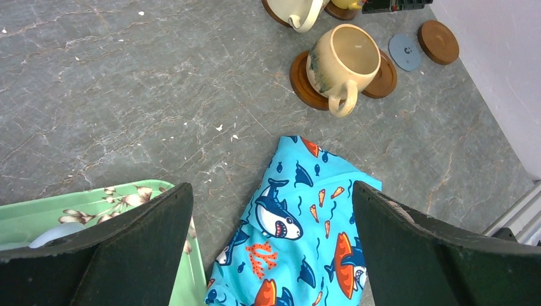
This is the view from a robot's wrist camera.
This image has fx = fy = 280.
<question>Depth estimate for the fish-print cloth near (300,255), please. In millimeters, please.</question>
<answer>It's roughly 324 mm from the lens.</answer>
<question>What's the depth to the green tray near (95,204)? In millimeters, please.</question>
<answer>Close to 307 mm.</answer>
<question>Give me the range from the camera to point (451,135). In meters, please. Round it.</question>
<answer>It's 0.55 m away.</answer>
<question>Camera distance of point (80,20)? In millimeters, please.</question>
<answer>Depth: 362 mm.</answer>
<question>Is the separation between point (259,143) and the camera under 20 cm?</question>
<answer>no</answer>
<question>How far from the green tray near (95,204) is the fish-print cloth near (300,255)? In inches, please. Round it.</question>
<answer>Looks like 9 in.</answer>
